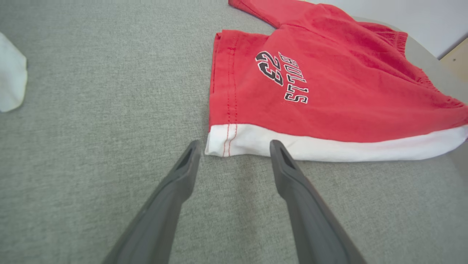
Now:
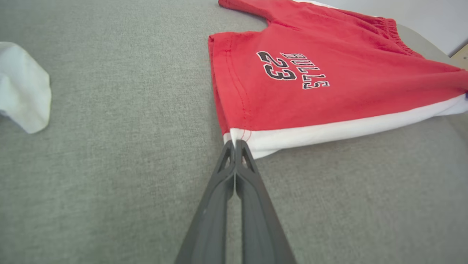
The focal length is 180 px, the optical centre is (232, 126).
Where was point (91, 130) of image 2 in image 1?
[63, 110]
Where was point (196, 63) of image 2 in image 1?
[173, 52]
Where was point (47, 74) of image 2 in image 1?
[25, 58]
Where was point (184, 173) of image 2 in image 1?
[151, 153]
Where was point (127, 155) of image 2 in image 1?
[96, 134]
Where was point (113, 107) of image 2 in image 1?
[87, 90]
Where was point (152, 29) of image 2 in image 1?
[133, 19]
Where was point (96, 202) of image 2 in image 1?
[63, 177]
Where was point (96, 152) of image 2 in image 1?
[66, 131]
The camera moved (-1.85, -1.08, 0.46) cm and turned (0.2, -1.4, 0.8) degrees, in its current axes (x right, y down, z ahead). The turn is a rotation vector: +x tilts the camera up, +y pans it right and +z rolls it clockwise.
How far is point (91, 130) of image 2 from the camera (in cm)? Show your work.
Same point in image 1: (63, 110)
Lens distortion: too large to triangulate
Estimated depth ≈ 11.2 cm
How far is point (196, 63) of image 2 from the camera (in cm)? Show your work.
Same point in image 1: (173, 52)
Lens distortion: small
Corrected for the turn = (173, 52) rotated by (-0.2, 1.4, -0.8) degrees = (177, 54)
Shift in x = 177 − 196 = -19 px
Pixels from centre = 177 − 232 = -55 px
Depth = (focal length × move right − pixels from centre × move ahead) ÷ shift = (180 × (-1.85) − (-55) × 0.46) ÷ (-19) = (-333 − (-25.3)) ÷ (-19) = -307.7 ÷ (-19) = 16.2 cm
